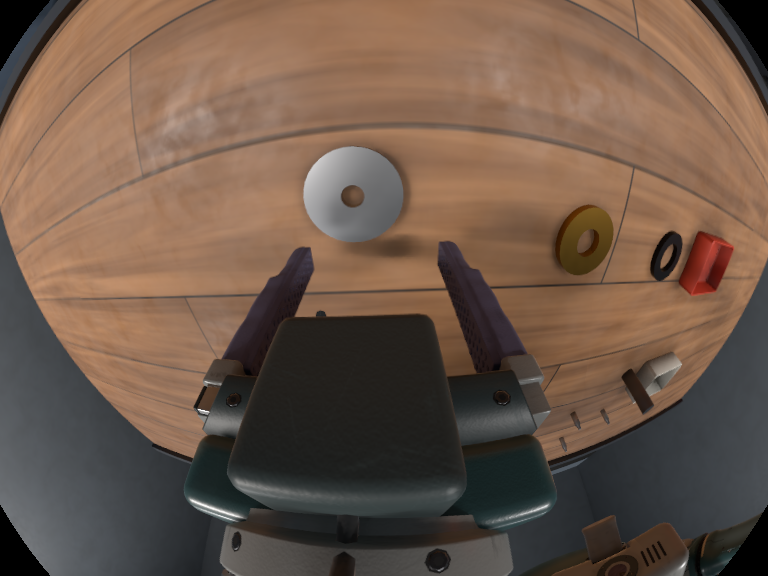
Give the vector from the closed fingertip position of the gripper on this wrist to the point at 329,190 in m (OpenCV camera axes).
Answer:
(-0.031, -0.044, 0.000)

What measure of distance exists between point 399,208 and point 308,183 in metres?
0.064

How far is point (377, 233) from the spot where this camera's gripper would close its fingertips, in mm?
25

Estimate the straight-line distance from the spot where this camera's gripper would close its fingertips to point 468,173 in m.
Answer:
0.088

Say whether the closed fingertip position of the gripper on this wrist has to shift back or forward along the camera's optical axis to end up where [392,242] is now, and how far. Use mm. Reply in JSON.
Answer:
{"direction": "forward", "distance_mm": 31}

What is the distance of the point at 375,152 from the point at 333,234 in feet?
0.213

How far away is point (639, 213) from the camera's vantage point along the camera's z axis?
173mm

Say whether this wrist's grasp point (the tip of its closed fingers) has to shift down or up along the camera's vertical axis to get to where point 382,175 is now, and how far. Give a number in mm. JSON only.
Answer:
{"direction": "up", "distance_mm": 52}

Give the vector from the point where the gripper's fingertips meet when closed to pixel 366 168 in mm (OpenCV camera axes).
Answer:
(-5, -56, -8)

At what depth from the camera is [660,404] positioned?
1.715ft

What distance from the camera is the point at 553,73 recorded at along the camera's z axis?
11.8 centimetres

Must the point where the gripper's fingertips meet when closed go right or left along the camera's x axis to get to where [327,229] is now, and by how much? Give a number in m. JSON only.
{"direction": "left", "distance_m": 0.034}

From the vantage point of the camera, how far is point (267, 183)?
16.9 cm

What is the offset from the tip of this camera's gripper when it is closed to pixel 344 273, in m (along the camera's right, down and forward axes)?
(-0.026, 0.009, 0.045)

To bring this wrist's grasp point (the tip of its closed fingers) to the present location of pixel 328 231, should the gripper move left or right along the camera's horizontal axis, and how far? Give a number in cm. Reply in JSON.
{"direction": "left", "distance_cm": 3.4}

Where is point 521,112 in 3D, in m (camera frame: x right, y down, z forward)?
(0.096, -0.122, 0.139)

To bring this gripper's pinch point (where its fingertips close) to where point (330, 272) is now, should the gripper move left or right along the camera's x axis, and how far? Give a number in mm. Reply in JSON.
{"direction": "left", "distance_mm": 37}

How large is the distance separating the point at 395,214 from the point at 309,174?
6.5cm

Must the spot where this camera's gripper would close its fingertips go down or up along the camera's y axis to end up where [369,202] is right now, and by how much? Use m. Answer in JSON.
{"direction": "up", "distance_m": 0.037}

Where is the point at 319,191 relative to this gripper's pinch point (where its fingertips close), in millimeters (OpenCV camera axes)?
(-37, -44, 0)
